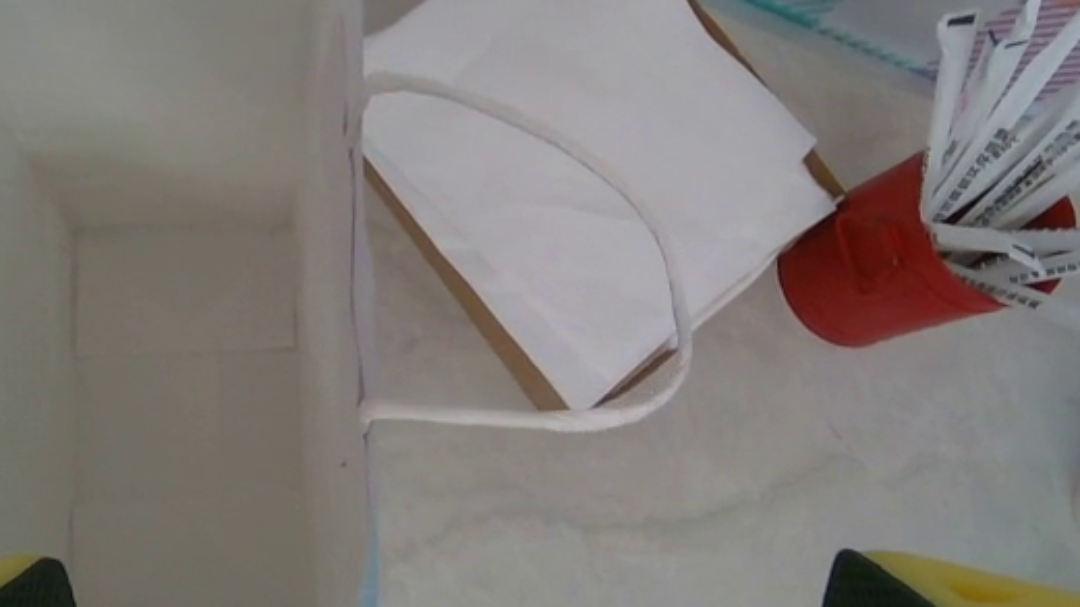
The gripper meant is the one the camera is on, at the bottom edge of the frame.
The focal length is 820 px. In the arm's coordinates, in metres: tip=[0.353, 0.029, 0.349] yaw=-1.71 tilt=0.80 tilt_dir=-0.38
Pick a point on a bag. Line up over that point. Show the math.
Bag: at (77, 249)
Where the gripper would land: (285, 563)
Offset right in the picture ≈ -0.112 m
Offset up in the picture ≈ 0.153 m
Picture right, in the arm's axes = (cos(yaw), sin(yaw)) = (cos(-1.71), sin(-1.71)) = (-0.139, -0.990)
Picture up, in the arm's axes = (-sin(yaw), cos(yaw)) = (0.990, -0.139)
Move = offset right × picture right + offset up × picture up = -0.112 × (-0.139, -0.990) + 0.153 × (0.990, -0.139) = (0.167, 0.090) m
Target = tip + move = (0.353, 0.029) + (0.167, 0.090) = (0.520, 0.119) m
Distance to move = √(0.167² + 0.090²) = 0.190 m
Lined up already (within 0.02 m)? 0.190 ≥ 0.02, so no
